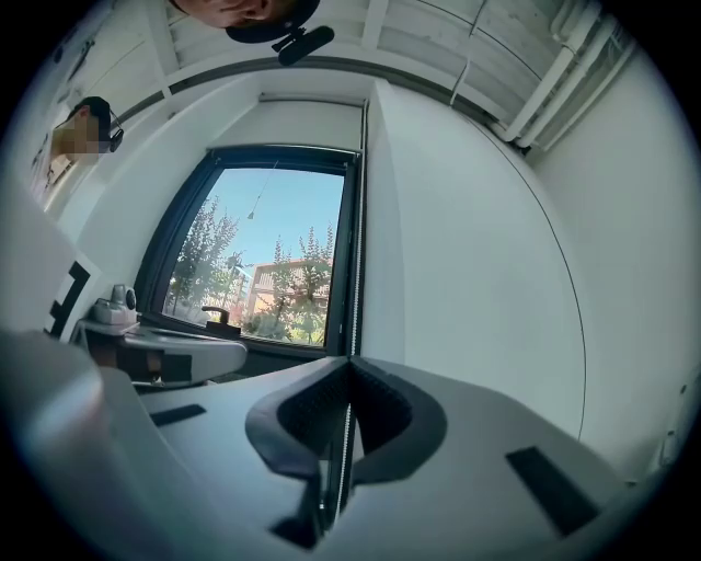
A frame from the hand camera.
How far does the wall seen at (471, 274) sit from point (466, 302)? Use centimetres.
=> 5.1
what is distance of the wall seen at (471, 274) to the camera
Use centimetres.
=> 22.4
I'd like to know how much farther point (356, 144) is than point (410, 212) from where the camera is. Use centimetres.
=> 37.5
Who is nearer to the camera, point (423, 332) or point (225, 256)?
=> point (423, 332)
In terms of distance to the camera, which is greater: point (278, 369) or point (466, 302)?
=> point (278, 369)
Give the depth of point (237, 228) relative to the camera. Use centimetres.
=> 51.2
